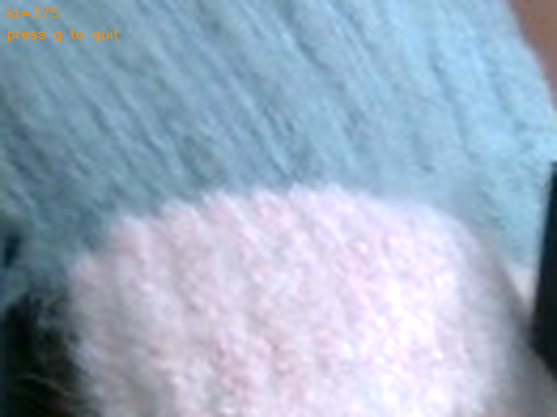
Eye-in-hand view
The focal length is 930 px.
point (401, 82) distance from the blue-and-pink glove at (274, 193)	2.9 cm
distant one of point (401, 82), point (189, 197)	point (401, 82)
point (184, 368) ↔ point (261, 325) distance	0.9 cm
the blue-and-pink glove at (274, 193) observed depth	10.0 cm
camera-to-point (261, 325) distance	9.1 cm
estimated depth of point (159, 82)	10.2 cm
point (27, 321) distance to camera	8.8 cm
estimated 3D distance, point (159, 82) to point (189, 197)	1.5 cm
